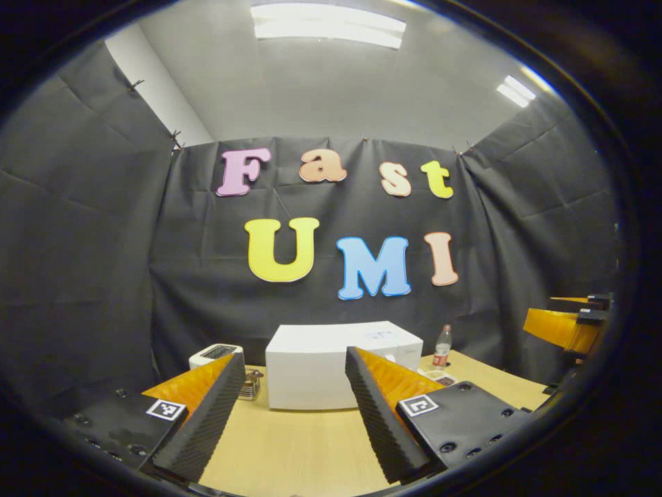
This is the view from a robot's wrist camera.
Query: Between point x=225, y=240 and the white microwave oven at x=330, y=362, which is further from where the shot was taken?
Result: point x=225, y=240
Query: Where along the depth axis is point x=355, y=130, counting from the camera in meters?
Result: 2.37
Query: Tell me: point x=246, y=116 or point x=374, y=151, which is nearer the camera?
Result: point x=374, y=151
Query: Depth reading at point x=466, y=220 in meters?
Result: 1.19
Query: Compute the depth of point x=345, y=154 in camera coordinates. Answer in meters.
Result: 1.21
